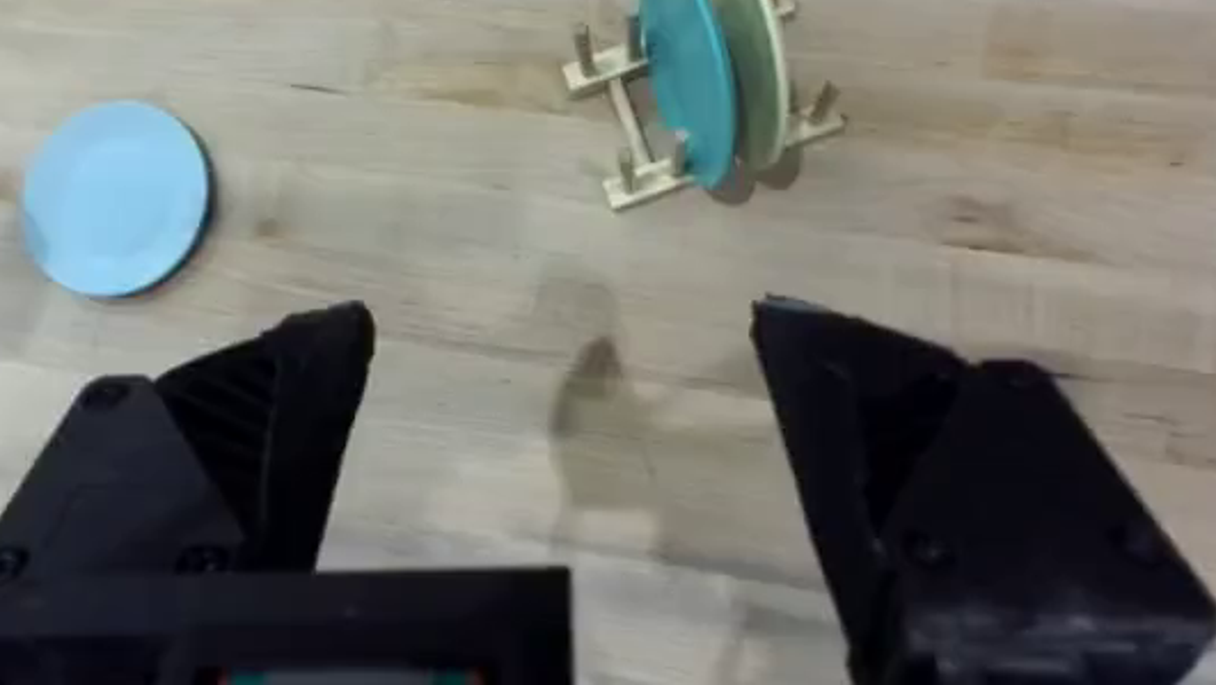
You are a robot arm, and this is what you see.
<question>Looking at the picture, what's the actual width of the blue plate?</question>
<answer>approximately 0.119 metres</answer>
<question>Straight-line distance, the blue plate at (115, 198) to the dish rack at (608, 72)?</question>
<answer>approximately 0.293 metres</answer>
